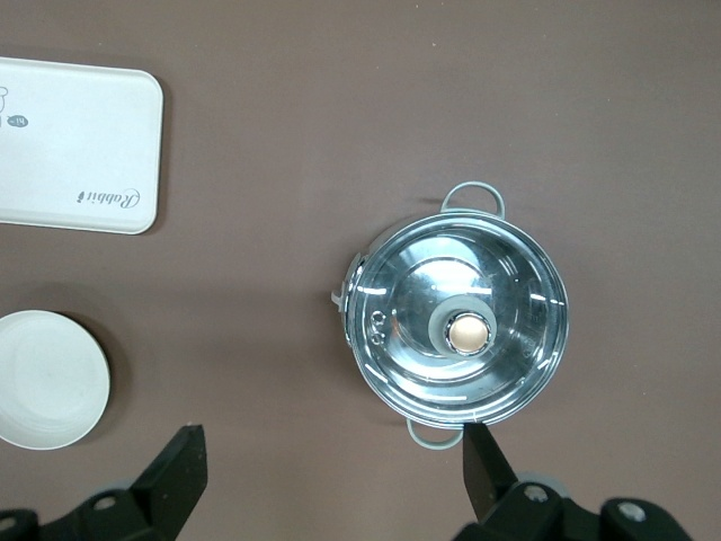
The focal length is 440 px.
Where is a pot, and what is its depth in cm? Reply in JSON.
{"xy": [454, 303], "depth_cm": 44.0}
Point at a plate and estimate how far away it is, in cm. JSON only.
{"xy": [53, 365], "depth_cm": 61.9}
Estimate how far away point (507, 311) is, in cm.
56.6
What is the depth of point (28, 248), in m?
0.61
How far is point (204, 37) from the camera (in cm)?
58.3
